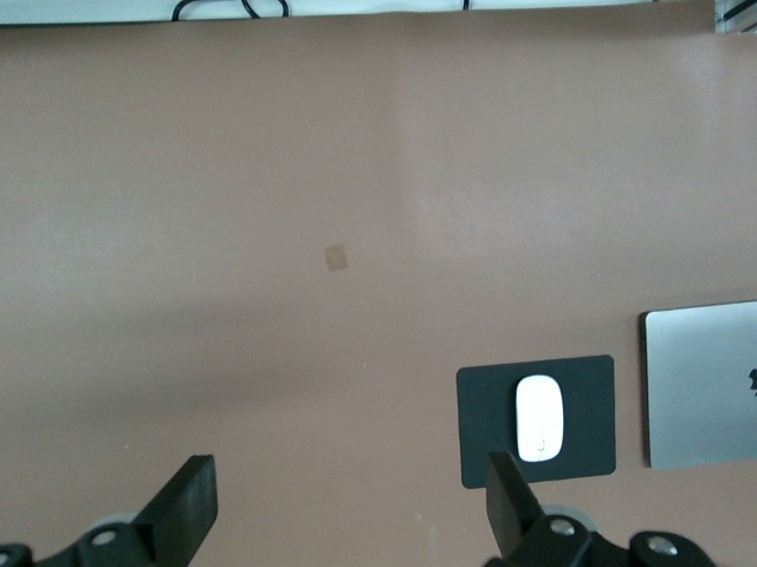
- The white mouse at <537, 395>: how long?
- 11.4 cm
